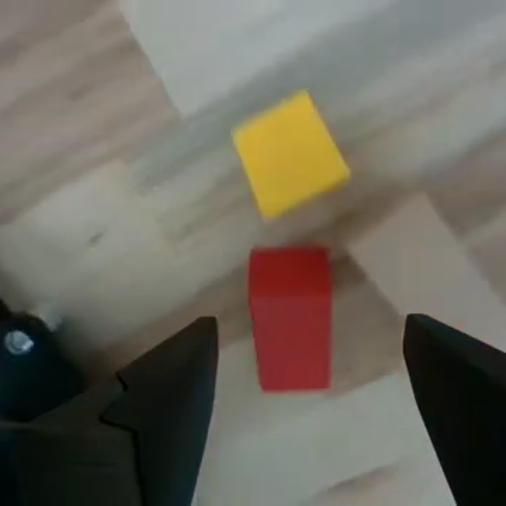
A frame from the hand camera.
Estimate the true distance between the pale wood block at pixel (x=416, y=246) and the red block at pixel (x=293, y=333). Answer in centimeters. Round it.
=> 6 cm
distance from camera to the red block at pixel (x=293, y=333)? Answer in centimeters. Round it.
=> 16 cm
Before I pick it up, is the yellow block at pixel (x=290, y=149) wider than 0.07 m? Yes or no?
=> No
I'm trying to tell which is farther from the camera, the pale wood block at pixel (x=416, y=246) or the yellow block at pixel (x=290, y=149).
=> The pale wood block
